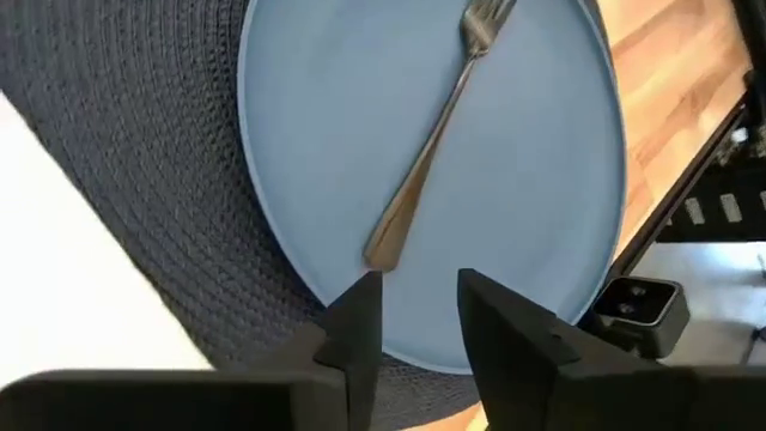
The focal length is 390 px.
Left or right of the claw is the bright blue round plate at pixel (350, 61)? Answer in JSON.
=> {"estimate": "left"}
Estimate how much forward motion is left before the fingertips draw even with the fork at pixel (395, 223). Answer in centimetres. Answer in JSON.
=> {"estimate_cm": 9.3}
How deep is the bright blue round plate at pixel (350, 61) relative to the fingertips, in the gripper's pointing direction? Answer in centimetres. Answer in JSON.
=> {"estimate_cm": 11.4}
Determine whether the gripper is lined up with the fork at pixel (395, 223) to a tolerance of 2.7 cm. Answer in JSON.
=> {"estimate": true}
